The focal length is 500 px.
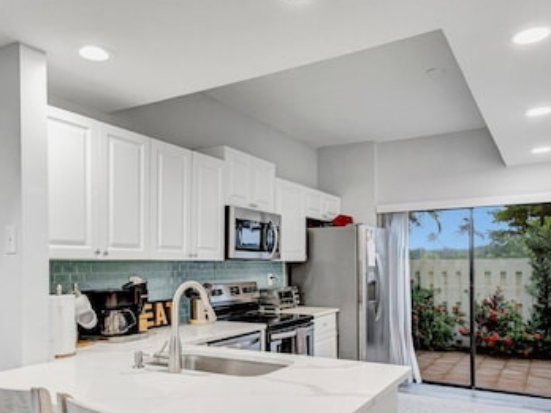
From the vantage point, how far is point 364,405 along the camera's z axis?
1495mm

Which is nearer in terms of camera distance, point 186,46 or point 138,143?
point 186,46

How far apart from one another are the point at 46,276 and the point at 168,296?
1450 millimetres

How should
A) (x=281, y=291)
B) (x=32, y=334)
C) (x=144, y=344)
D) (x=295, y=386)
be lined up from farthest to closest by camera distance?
1. (x=281, y=291)
2. (x=144, y=344)
3. (x=32, y=334)
4. (x=295, y=386)

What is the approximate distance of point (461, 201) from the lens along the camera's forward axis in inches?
203

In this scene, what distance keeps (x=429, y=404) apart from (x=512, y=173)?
243 centimetres

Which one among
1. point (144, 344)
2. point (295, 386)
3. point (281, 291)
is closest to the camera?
point (295, 386)

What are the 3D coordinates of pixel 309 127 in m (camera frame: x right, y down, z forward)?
(0.35, -0.79, 5.14)

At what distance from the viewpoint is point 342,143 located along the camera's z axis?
5.77 metres

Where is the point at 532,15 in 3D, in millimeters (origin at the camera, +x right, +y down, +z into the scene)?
(1057, -777, 2102)

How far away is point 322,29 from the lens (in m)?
2.22

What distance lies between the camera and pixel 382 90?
4133 mm

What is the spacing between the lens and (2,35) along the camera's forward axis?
228 cm

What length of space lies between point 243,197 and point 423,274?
2.47m

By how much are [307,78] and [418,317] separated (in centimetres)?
303

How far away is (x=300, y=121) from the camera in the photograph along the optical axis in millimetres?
4935

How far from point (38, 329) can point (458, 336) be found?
4319 mm

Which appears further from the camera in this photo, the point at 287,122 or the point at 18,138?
the point at 287,122

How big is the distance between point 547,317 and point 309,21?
13.8 feet

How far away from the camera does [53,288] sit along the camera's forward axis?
2.96 metres

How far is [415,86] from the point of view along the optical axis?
403 cm

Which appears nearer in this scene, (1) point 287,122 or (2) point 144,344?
(2) point 144,344

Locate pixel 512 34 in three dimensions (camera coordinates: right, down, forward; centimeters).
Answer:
(105, -76, 227)
